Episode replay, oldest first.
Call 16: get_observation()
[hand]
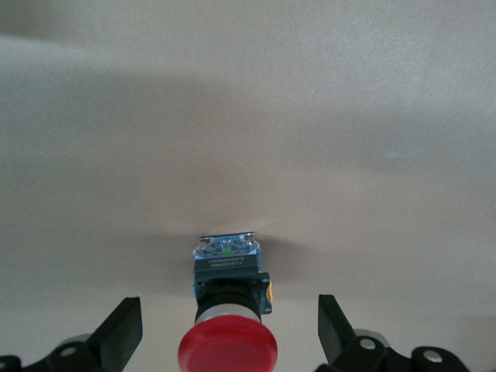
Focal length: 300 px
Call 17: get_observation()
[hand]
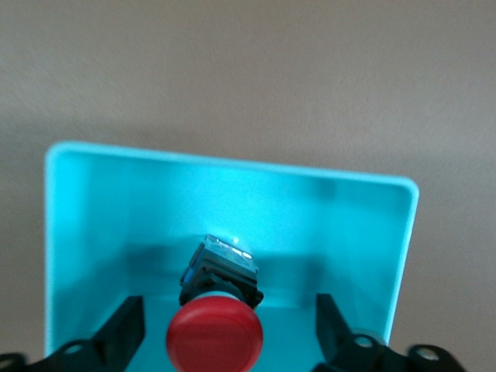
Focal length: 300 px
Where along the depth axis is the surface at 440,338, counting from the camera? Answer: It's 216 mm away.
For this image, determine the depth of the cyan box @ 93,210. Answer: It's about 141 mm away.
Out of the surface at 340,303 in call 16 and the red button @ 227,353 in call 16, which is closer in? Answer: The red button @ 227,353 in call 16, by the look of it.
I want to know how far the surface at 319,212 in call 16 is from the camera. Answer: Somewhere near 177 mm.
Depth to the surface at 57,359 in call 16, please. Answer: 99 mm.
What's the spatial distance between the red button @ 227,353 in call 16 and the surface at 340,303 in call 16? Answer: About 118 mm apart.
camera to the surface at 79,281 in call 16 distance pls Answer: 182 mm, roughly.
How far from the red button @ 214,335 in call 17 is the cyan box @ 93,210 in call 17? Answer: ~81 mm
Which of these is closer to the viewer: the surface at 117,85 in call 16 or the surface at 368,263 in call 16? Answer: the surface at 117,85 in call 16
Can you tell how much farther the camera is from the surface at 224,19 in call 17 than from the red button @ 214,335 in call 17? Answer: Looks like 54 mm.
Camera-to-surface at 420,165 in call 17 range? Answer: I'd say 193 mm.
